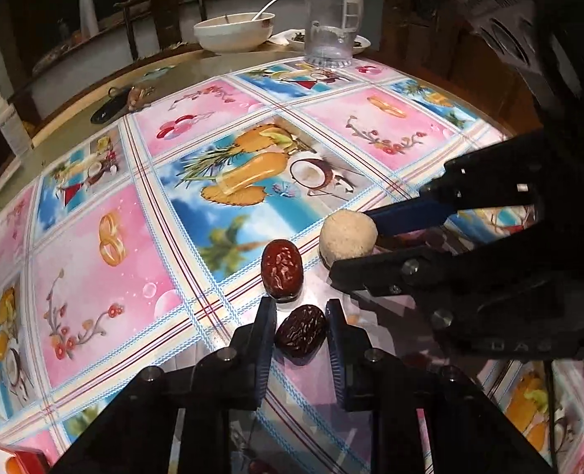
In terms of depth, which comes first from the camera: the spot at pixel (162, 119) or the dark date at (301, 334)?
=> the dark date at (301, 334)
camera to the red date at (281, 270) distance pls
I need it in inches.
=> approx. 5.0 in
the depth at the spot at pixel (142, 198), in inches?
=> approx. 6.9 in
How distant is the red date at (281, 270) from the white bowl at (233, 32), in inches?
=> approx. 19.4 in
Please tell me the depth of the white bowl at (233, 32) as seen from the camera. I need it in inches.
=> approx. 14.6 in
